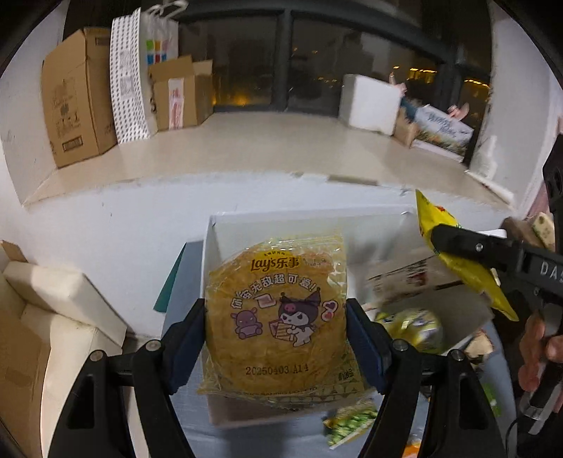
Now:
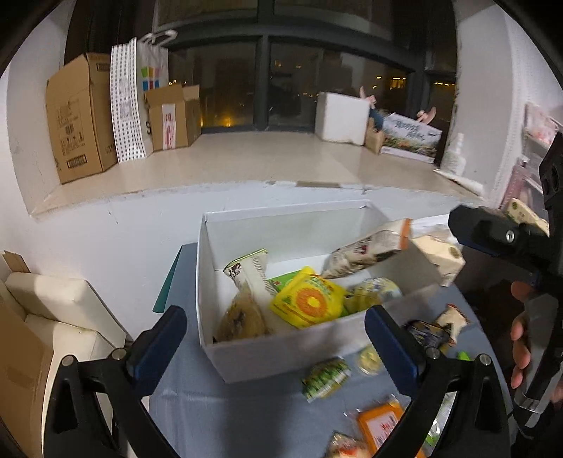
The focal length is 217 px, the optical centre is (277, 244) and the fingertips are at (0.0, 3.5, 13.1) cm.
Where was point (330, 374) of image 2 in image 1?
[359, 421]
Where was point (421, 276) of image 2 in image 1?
[469, 311]
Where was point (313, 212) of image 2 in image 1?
[347, 217]
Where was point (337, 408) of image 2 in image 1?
[358, 449]
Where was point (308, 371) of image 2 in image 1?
[333, 414]
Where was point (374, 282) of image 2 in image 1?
[416, 315]
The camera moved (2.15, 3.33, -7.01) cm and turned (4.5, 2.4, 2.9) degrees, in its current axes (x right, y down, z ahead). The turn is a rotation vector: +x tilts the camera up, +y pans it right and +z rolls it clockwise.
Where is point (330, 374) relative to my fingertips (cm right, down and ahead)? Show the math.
Match in image 1: (359, 421)
Lens distortion: too large to triangulate
Depth ≈ 20.8 cm
Right of the camera ≈ 6.0 cm
Down from the camera ≈ 14.6 cm
From the fingertips = (right, down, depth) − fingertips = (6.0, 14.6, 20.8) − (0.0, 3.5, 13.1) = (6.0, 11.1, 7.7) cm
Is that point where the fingertips would close? no
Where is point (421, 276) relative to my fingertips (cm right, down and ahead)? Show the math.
Match in image 1: (469, 311)
Lens distortion: too large to triangulate
Depth ≈ 25.1 cm
Right of the camera ≈ 20.1 cm
Down from the camera ≈ 4.4 cm
From the fingertips = (right, down, depth) − fingertips = (20.1, 4.4, 25.1) − (0.0, 3.5, 13.1) = (20.1, 0.9, 12.0) cm
Is that point where the fingertips would close? no
